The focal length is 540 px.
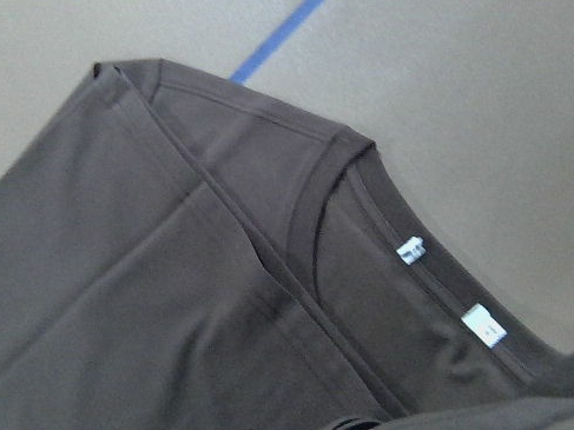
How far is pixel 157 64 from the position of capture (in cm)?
36.6

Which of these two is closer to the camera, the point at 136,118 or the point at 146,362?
the point at 146,362

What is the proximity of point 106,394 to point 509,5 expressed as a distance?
0.337 metres

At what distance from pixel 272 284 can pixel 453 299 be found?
0.103 metres

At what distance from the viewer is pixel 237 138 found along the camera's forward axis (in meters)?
0.344

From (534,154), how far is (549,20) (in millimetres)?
77

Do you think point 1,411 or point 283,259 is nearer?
point 283,259

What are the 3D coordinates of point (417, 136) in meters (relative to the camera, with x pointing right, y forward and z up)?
(0.075, 0.317, 0.045)

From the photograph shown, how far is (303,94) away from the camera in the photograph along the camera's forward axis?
0.339 meters

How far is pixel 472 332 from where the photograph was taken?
29.2 centimetres

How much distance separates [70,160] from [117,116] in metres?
0.046

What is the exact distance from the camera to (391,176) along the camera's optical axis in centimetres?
31.7

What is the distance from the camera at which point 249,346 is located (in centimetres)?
32.3

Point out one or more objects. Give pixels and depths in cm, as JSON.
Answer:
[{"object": "collar", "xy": [309, 229], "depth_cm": 32.5}]

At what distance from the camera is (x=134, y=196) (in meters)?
0.357

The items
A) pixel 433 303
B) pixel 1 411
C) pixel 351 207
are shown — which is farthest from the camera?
pixel 1 411

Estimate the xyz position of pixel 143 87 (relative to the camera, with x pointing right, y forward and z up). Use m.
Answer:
(-0.097, 0.367, 0.086)

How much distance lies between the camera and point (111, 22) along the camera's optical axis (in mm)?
382
